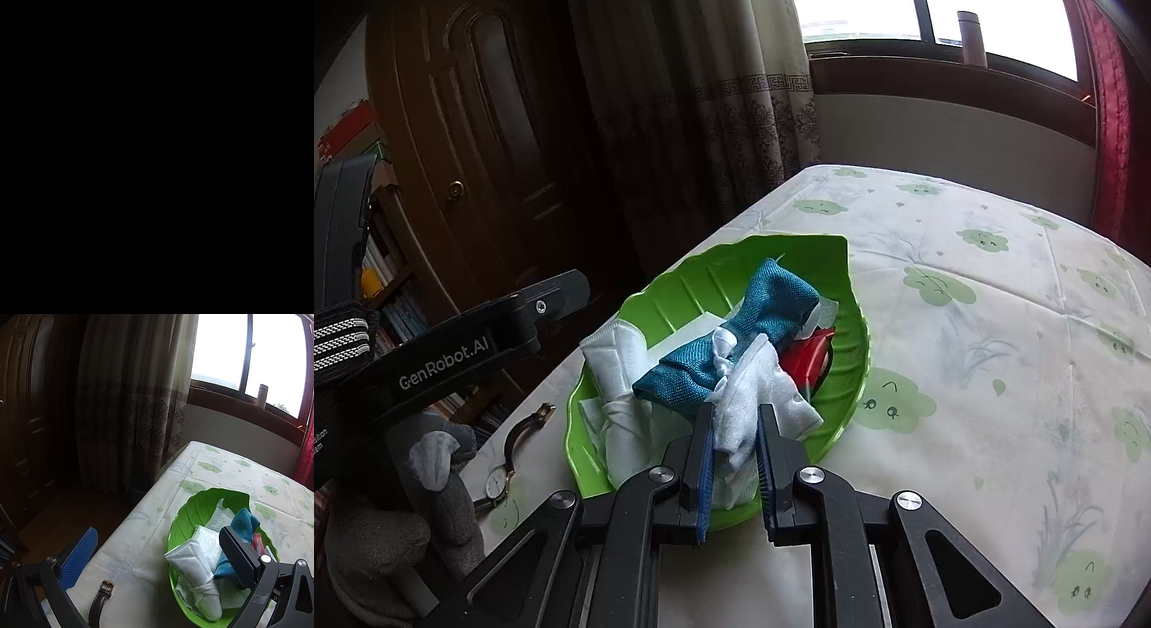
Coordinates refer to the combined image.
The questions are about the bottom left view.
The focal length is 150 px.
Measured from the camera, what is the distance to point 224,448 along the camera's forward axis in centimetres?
87.3

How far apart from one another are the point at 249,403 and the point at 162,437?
0.611 meters

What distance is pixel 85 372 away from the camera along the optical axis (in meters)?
0.743

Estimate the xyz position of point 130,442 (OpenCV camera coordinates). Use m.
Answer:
(-0.174, -0.189, 0.973)

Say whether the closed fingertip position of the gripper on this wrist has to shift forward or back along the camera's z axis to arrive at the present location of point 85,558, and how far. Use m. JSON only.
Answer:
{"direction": "back", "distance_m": 0.048}

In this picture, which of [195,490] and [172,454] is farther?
[172,454]

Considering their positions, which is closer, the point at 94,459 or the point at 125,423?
the point at 125,423

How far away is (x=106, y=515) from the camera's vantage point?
1049 millimetres

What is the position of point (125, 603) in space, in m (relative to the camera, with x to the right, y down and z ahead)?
(-0.038, 0.154, 0.120)

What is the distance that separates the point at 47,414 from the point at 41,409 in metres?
0.069

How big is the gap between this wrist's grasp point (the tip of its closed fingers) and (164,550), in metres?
0.092

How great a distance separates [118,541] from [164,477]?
7.33 inches

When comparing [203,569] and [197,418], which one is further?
[197,418]

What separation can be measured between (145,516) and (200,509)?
0.096m

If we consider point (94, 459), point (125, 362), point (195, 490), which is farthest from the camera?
point (94, 459)

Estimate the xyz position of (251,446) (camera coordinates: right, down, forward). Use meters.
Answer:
(0.586, -0.164, 0.791)

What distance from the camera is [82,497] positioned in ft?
3.811

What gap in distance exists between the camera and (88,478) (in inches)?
46.28

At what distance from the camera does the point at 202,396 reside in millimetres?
802

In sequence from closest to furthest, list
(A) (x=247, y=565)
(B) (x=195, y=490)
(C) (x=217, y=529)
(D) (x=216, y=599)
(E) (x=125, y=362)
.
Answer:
(A) (x=247, y=565) < (D) (x=216, y=599) < (C) (x=217, y=529) < (B) (x=195, y=490) < (E) (x=125, y=362)

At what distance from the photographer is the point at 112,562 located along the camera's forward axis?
0.166 metres

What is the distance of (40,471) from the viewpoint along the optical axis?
0.870 meters

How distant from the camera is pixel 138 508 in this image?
0.838 ft

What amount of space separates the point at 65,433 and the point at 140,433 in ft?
2.052

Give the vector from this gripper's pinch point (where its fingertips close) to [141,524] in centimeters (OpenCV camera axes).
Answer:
(-2.7, 3.9, 9.9)

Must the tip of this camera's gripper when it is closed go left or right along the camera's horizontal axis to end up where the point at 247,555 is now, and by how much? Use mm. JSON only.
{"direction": "right", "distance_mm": 52}

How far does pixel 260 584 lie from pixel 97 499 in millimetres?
1267
